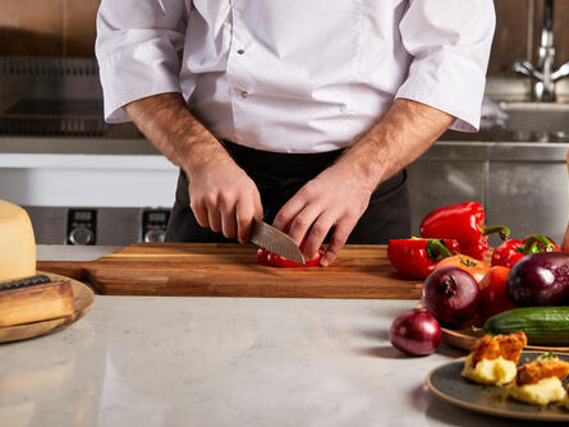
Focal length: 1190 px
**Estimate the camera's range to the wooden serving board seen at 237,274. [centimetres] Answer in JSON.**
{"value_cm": 167.3}

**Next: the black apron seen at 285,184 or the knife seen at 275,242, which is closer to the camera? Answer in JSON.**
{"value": "knife"}

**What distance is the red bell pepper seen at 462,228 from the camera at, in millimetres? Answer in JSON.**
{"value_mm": 1858}

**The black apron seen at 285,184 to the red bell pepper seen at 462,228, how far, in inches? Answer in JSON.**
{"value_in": 12.2}

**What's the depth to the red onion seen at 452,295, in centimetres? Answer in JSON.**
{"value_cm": 137.7}

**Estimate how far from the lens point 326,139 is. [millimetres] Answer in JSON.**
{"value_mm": 1982}

